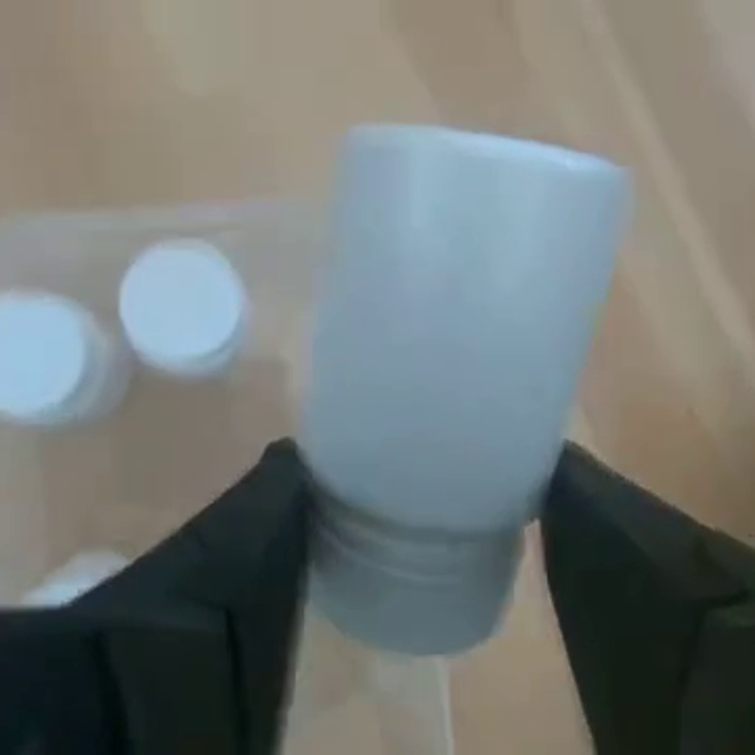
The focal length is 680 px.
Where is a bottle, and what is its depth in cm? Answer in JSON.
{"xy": [479, 217], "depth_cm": 8.0}
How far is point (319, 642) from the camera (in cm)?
27.5
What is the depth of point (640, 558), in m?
0.07
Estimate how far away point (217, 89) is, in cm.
27.5
